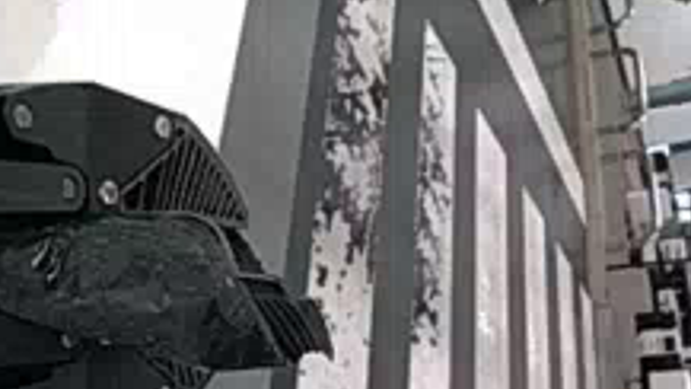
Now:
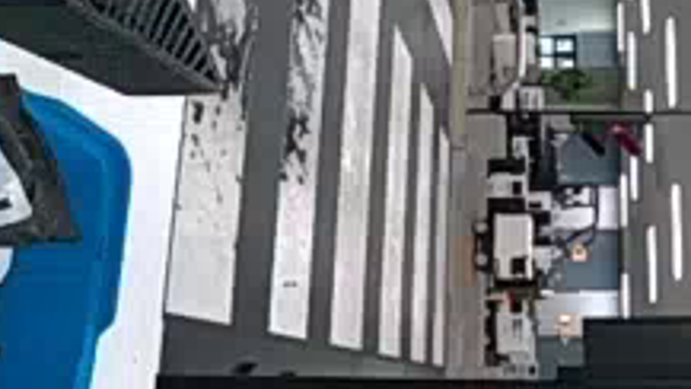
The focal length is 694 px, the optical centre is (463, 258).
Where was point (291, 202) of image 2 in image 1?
[424, 366]
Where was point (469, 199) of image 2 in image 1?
[619, 358]
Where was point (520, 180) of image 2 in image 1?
[672, 335]
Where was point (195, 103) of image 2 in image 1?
[319, 267]
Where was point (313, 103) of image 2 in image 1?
[443, 265]
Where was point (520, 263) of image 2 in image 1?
out of view
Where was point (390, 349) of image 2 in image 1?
out of view
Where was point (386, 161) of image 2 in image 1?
[525, 321]
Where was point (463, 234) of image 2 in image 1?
out of view
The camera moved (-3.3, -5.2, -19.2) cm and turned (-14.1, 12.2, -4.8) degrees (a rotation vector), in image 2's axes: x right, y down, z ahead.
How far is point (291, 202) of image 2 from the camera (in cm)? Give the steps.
Match in image 1: (424, 366)
Lens distortion: small
With the camera's turn undone = (424, 366) rotated by (14.1, -12.2, 4.8) degrees = (270, 184)
Parallax in x = 270 - 291 = -21 px
Pixels from centre = 270 - 463 = -193 px
Depth = (focal length * move right - pixels from centre * move ahead) / parallax = (694 * (-3.3) - (-193) * (-19.2)) / (-21) = (-2290.2 - 3705.6) / (-21) = -5995.8 / (-21) = 285.5 cm
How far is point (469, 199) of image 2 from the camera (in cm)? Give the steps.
Match in image 1: (619, 358)
Lens distortion: small
With the camera's turn undone = (619, 358) rotated by (14.1, -12.2, 4.8) degrees = (466, 192)
Parallax in y = 192 - 199 = -7 px, too small to triangulate
Depth by eye ~ 794.3 cm
